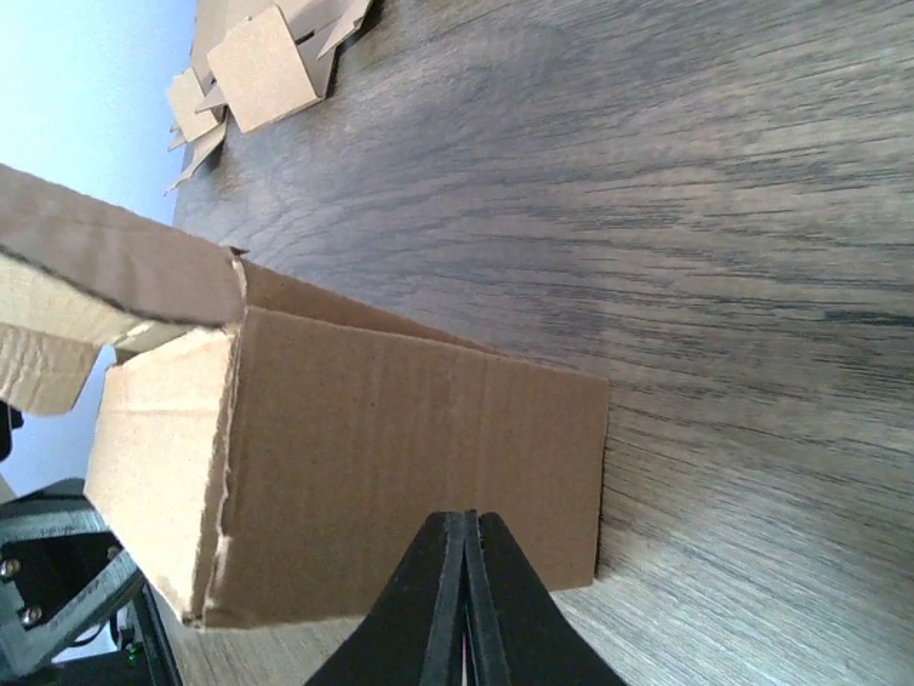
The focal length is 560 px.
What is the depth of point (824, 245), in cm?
10.5
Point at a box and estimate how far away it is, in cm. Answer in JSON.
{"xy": [280, 443], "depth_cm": 9.1}
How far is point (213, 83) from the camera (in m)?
0.505
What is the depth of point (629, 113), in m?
0.145
